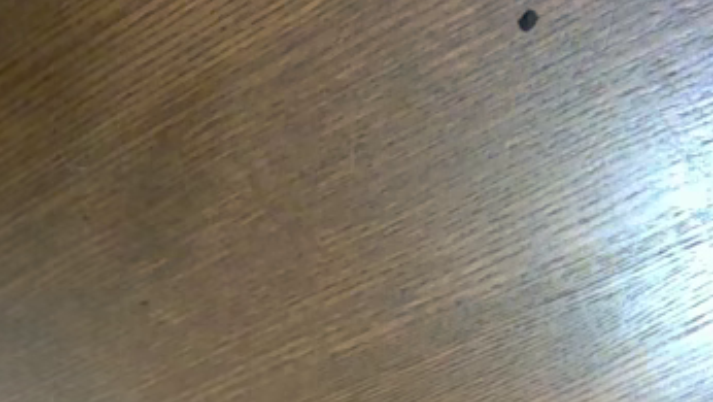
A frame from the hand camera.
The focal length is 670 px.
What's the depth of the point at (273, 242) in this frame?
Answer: 0.18 meters, roughly.
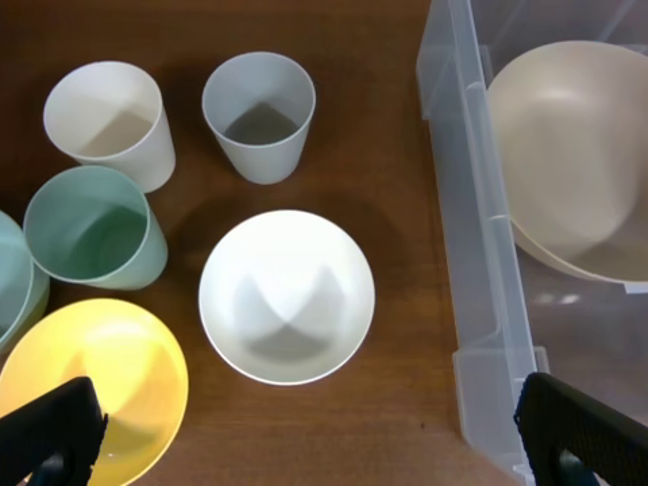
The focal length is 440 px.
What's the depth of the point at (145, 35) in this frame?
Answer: 0.41 meters, roughly.
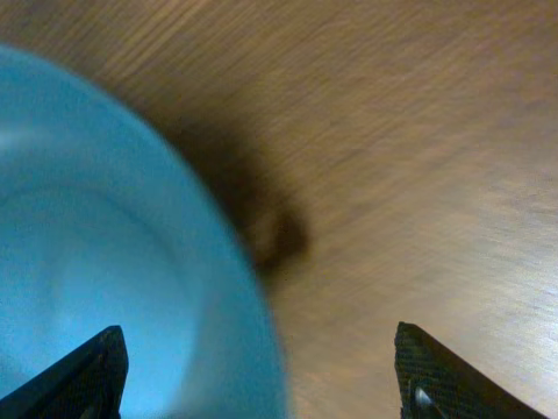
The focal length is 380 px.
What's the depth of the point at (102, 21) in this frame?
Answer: 0.14 meters, roughly.
